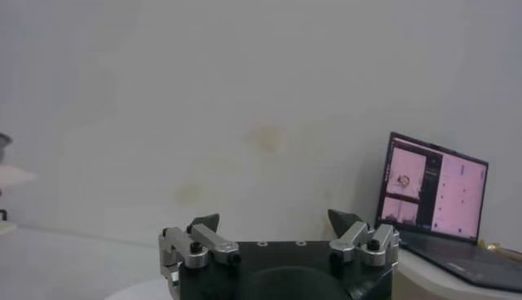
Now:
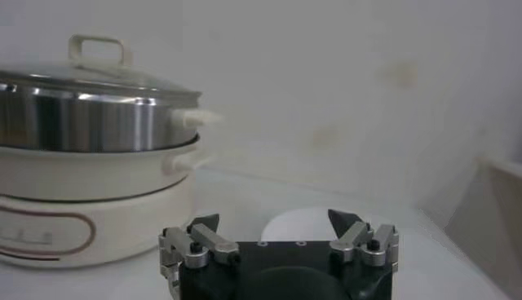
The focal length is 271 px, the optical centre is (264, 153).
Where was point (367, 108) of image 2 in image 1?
[233, 168]
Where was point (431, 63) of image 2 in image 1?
[289, 133]
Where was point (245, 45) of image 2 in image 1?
[108, 88]
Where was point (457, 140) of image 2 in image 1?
[310, 202]
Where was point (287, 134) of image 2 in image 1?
[148, 189]
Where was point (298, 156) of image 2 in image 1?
[159, 214]
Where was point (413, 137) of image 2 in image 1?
[273, 198]
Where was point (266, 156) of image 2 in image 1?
[120, 214]
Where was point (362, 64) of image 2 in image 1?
[230, 126]
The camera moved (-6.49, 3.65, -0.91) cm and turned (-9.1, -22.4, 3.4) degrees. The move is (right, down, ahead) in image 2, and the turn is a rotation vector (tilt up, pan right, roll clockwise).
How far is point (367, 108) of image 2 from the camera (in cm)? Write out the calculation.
Same point in image 1: (233, 168)
Lens distortion: small
With the camera's turn undone = (233, 168) rotated by (9.1, 22.4, -3.4) degrees = (341, 123)
Disparity in x = 341 - 367 = -26 px
Pixels from centre = 341 - 264 = 77 px
Depth = (focal length · move right - pixels from centre · move ahead) / disparity = (271 · (-6.49) - 77 · (-0.91)) / (-26) = (-1758.79 - (-70.07)) / (-26) = -1688.72 / (-26) = 65.0 cm
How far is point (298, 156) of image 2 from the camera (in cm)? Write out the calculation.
Same point in image 1: (159, 214)
Lens distortion: small
With the camera's turn undone = (159, 214) rotated by (9.1, 22.4, -3.4) degrees = (273, 170)
Disparity in x = 273 - 298 = -25 px
Pixels from centre = 273 - 264 = 9 px
Depth = (focal length · move right - pixels from centre · move ahead) / disparity = (271 · (-6.49) - 9 · (-0.91)) / (-25) = (-1758.79 - (-8.19)) / (-25) = -1750.6 / (-25) = 70.0 cm
